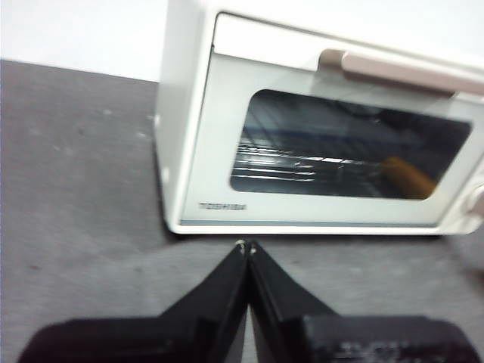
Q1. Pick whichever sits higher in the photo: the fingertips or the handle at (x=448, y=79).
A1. The handle at (x=448, y=79).

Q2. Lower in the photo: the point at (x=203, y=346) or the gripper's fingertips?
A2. The point at (x=203, y=346).

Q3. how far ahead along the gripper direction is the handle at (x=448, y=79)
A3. Roughly 17.3cm.

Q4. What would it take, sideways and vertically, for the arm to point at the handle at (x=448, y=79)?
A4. 15.4cm right; 5.2cm up.

